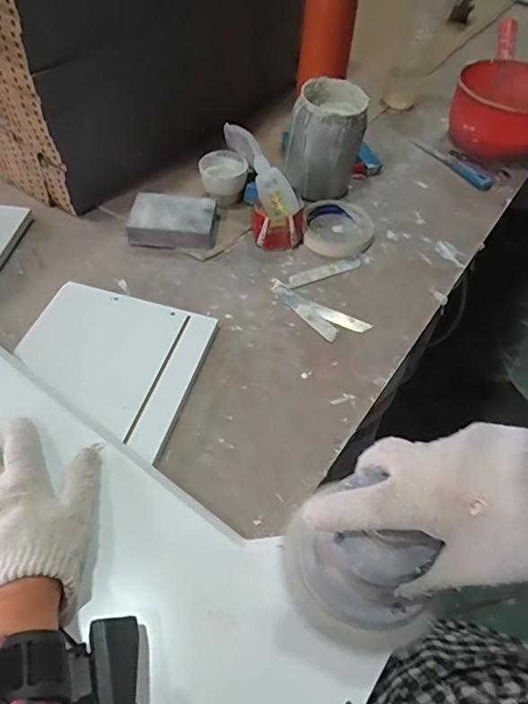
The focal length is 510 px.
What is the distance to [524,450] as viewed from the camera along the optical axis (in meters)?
0.28

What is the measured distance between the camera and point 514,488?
0.892 ft

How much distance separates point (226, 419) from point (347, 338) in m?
0.16

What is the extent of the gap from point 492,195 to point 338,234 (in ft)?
0.86

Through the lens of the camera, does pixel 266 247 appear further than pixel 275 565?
Yes

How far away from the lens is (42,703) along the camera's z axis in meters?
0.25

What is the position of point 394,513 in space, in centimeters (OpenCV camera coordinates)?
(7.4, 9.1, 28.5)

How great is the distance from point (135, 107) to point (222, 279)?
12.11 inches

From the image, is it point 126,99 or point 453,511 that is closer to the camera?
point 453,511

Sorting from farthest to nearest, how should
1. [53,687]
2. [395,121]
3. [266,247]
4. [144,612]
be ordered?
[395,121] > [266,247] > [144,612] > [53,687]

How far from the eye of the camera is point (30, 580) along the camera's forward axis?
30.5 centimetres

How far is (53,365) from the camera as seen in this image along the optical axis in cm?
48.1

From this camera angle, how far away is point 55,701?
0.844 ft

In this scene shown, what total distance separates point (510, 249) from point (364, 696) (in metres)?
1.98

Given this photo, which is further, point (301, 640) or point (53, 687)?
point (301, 640)

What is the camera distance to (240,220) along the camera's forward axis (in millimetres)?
649

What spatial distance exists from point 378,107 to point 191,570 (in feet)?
2.67

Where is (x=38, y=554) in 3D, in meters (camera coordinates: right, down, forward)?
(-0.141, 0.127, 0.317)

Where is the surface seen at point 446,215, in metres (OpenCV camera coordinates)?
(0.249, -0.187, 0.689)

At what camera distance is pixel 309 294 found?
22.72 inches

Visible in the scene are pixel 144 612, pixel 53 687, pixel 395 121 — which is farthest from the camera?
pixel 395 121

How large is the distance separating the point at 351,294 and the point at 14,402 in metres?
0.36

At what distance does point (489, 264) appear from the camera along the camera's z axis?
72.90 inches
